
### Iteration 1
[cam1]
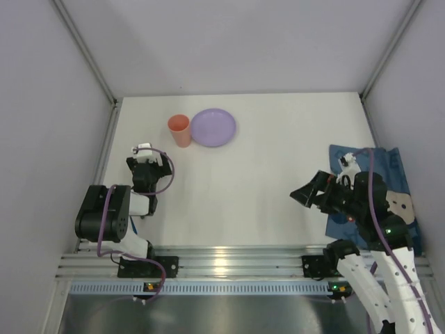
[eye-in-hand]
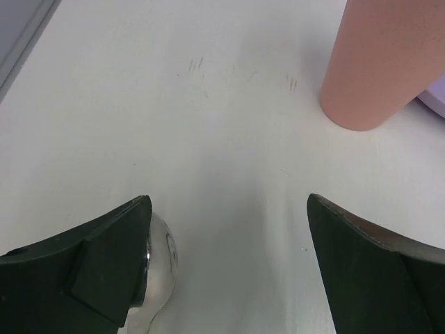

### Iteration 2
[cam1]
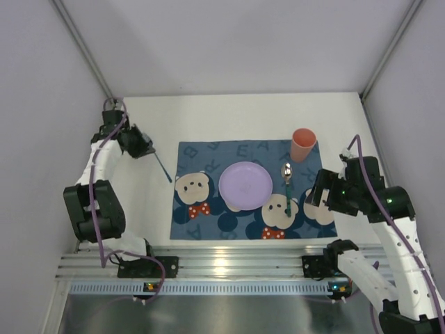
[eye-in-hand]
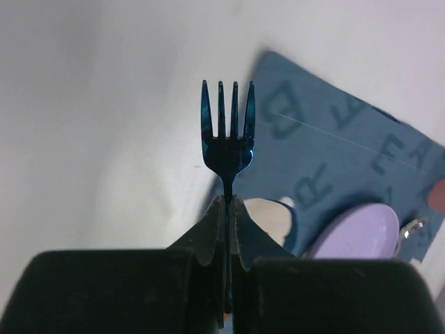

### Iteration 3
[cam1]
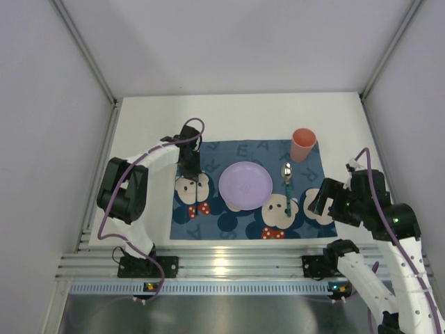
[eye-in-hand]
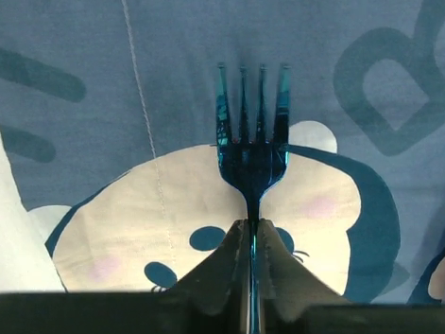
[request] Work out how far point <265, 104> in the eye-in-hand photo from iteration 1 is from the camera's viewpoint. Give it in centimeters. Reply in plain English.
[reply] I'd say 23.6cm.
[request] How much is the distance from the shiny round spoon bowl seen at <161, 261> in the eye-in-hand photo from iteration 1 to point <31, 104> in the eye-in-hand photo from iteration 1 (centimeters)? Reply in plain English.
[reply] They're about 18.5cm apart.
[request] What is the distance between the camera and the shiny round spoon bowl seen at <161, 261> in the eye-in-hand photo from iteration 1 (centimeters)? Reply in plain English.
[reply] I'd estimate 17.0cm.
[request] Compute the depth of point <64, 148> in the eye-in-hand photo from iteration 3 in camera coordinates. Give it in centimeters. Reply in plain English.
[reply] Approximately 13.2cm.
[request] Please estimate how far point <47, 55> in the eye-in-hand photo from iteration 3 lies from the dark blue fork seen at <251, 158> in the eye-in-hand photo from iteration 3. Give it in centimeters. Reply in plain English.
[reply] 7.1cm
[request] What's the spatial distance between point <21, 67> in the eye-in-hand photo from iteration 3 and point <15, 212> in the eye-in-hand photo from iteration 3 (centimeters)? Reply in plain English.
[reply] approx 5.9cm
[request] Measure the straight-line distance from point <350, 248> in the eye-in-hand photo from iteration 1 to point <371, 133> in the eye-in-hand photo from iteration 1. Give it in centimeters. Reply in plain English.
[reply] approx 16.0cm
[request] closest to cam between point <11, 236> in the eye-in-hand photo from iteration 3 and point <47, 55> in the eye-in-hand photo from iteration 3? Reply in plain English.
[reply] That would be point <47, 55> in the eye-in-hand photo from iteration 3.
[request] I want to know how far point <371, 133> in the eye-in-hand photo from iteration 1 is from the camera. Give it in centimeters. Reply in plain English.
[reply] Estimated at 22.4cm.
